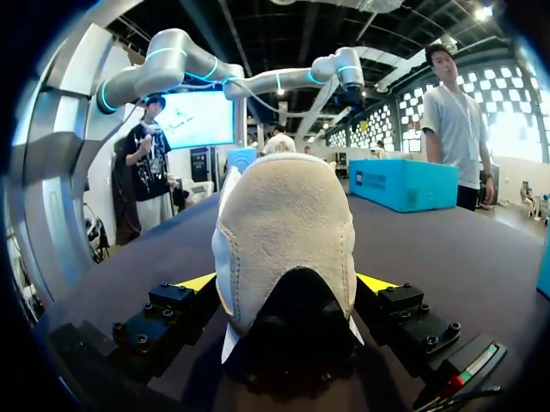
(1) How far away does pixel 143,276 sit from the point where this was shot?
1) 36.8 cm 2) 17.1 cm 3) 79.2 cm 4) 170.2 cm
Solution: 2
(2) Compute the depth of pixel 421,101 in camera coordinates.
1) 190.1 cm 2) 91.6 cm 3) 818.8 cm 4) 394.5 cm
Solution: 4
(3) Could you figure out which of pixel 340,140 and pixel 216,324 is farther away?
1) pixel 216,324 2) pixel 340,140
Solution: 2
(4) ok so pixel 328,245 and pixel 295,122, which one is further away from the camera in this shot
1) pixel 328,245 2) pixel 295,122
Solution: 2
(5) Pixel 183,262 — depth?
1) 200.0 cm 2) 22.1 cm 3) 46.0 cm 4) 95.9 cm
Solution: 2
